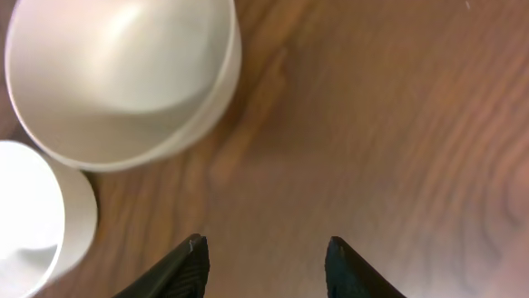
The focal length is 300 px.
Prompt: If you swept your gaze across the photo from one side edge to the other, which edge, right or left, should you start from to reach the beige bowl @ (121, 72) as early as possible?
A) right
B) left
Response: B

Prompt: Which side of the beige bowl @ (121, 72) do I nudge, left or right, so it ends up farther from the middle of the image?
A) left
B) right
Response: B

